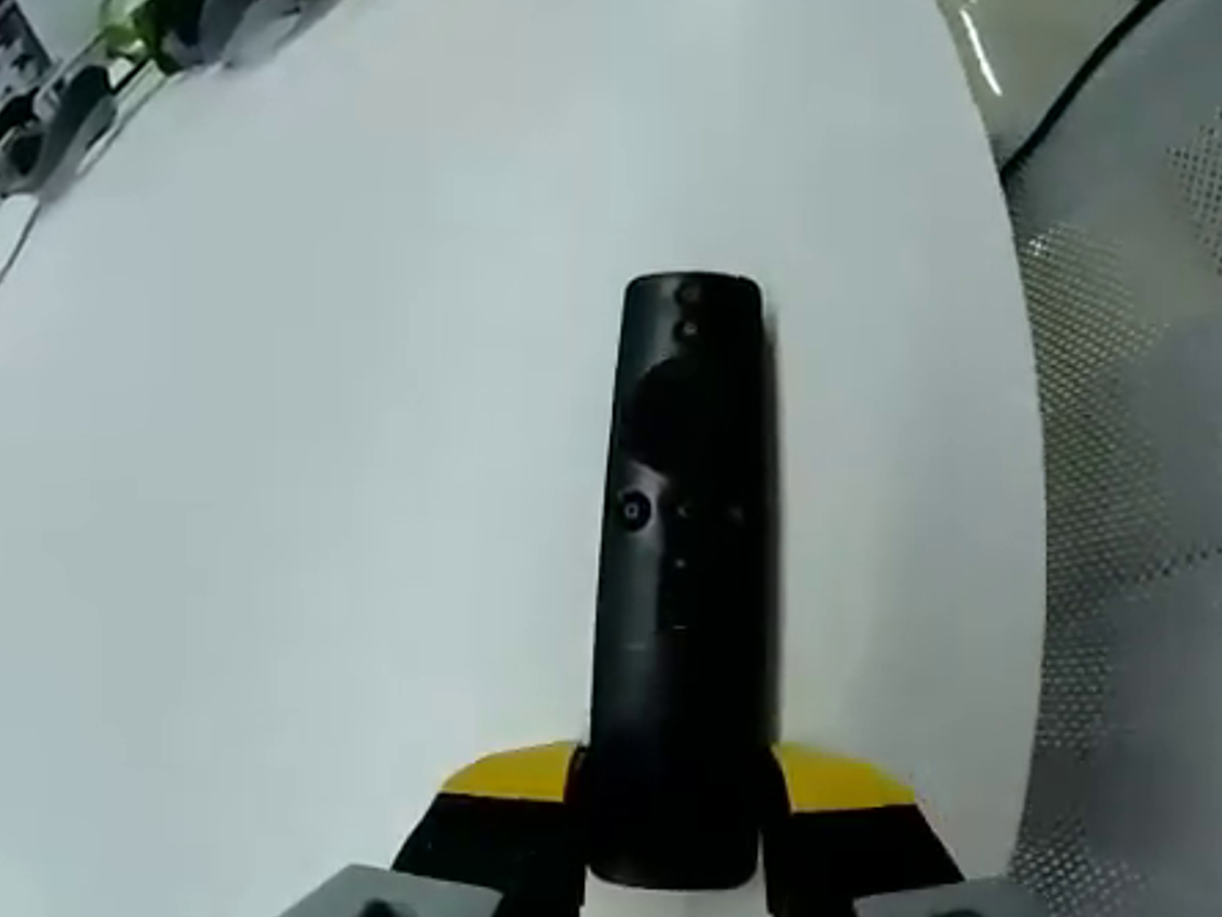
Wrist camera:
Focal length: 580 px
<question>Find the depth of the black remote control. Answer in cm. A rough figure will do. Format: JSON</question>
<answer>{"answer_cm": 10}</answer>
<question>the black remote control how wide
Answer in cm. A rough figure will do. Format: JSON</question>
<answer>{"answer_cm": 4}</answer>
